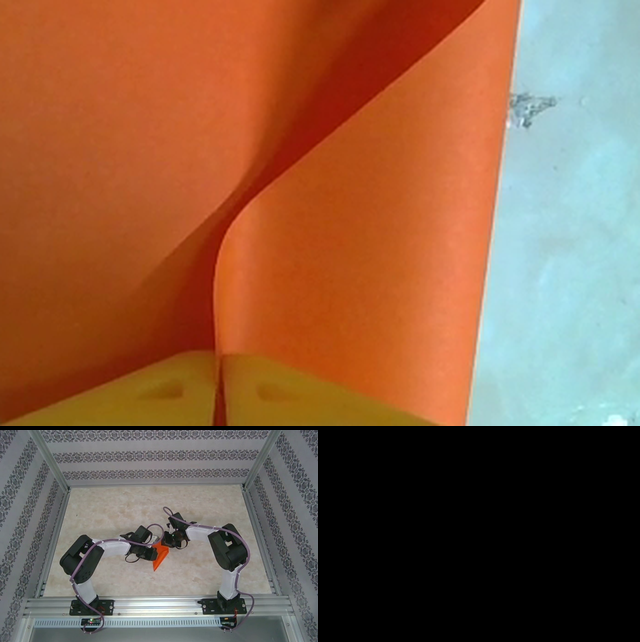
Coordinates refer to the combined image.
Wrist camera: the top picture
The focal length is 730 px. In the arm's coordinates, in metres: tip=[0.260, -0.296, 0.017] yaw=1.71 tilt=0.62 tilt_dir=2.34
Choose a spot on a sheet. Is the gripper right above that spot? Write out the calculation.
Sheet: pixel (12, 44)
Going straight down, the gripper lands at: (213, 379)
Error right in the picture ≈ -0.026 m
Error up in the picture ≈ 0.044 m
Picture right, in the arm's axes = (cos(yaw), sin(yaw)) = (cos(1.71), sin(1.71)) = (-0.139, 0.990)
Picture up, in the arm's axes = (-sin(yaw), cos(yaw)) = (-0.990, -0.139)
Move = error right × picture right + error up × picture up = -0.026 × (-0.139, 0.990) + 0.044 × (-0.990, -0.139) = (-0.040, -0.032) m
Goal = tip + move = (0.260, -0.296) + (-0.040, -0.032) = (0.220, -0.328) m
Length of the move = √((-0.040)² + (-0.032)²) = 0.051 m
Lined up (within 0.02 m)? 0.051 ≥ 0.02, so no
